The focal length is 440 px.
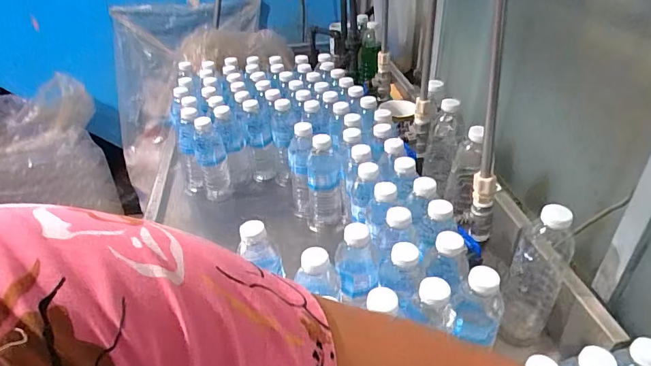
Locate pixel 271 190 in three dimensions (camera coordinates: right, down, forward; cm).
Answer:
(-12.2, 1.8, 98.0)

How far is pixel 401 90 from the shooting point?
1209 millimetres

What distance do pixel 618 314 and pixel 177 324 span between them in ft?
1.830

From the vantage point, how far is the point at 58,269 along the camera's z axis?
17.6 cm

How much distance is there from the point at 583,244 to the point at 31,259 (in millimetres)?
669

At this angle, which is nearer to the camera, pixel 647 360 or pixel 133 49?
pixel 647 360

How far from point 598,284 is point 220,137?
695mm

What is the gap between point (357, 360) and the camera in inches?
9.43

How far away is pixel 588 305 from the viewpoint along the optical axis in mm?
524

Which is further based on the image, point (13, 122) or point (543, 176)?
point (13, 122)

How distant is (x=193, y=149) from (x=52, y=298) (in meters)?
0.739

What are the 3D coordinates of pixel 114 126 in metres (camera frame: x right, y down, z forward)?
(-0.981, -0.264, 2.027)

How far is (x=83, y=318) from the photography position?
0.171m

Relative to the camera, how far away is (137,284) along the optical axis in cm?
18.5

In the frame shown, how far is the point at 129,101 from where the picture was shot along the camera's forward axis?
200.2 cm

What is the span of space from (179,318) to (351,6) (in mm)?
1816

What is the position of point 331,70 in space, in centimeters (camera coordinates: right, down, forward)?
(1.4, -26.9, 104.3)

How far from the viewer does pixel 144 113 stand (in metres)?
2.006

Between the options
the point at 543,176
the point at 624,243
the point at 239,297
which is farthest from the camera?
the point at 543,176

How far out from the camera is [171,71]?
1.918m

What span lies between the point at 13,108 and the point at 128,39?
1.885ft

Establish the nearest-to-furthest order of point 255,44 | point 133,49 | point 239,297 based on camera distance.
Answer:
point 239,297 → point 255,44 → point 133,49

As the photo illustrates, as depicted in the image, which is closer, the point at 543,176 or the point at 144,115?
the point at 543,176
